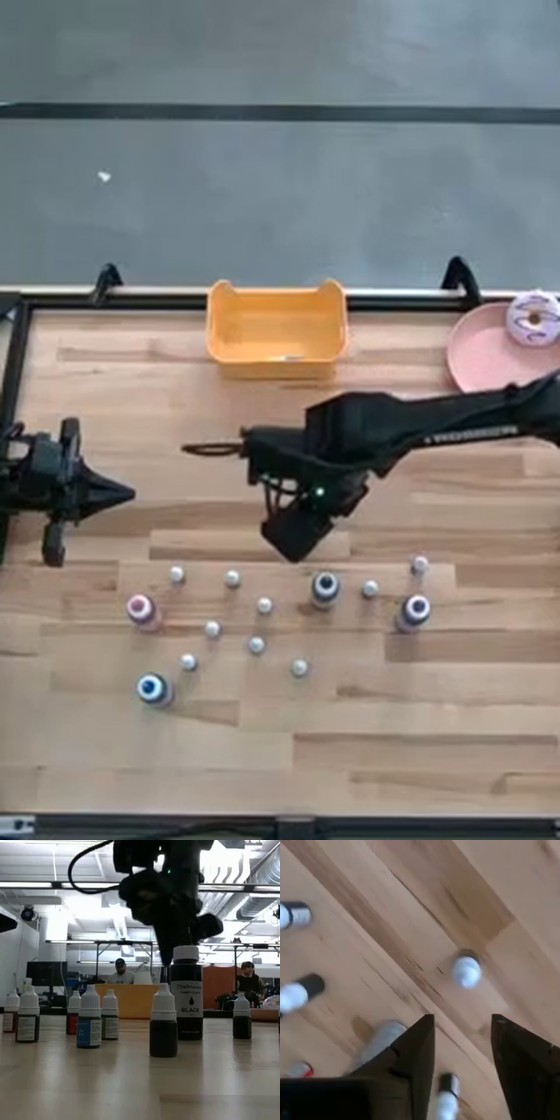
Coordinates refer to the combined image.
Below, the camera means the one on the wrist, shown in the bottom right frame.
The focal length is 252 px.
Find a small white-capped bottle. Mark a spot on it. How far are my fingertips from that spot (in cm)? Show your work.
Where the fingertips would meet: pixel (465, 1023), depth ≈ 10.9 cm
Small white-capped bottle: pixel (465, 970), depth ≈ 14.6 cm
Ahead = object depth − fingertip depth = 14.6 − 10.9 = 3.7 cm
Right of the fingertips ≈ 0.4 cm
Down from the fingertips ≈ -2.5 cm
Straight-line distance = √(ahead² + right² + down²) = √(3.7² + 0.4² + (-2.5)²) = 4.5 cm
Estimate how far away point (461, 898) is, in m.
0.17
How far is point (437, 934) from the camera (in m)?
0.18
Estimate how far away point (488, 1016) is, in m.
0.20
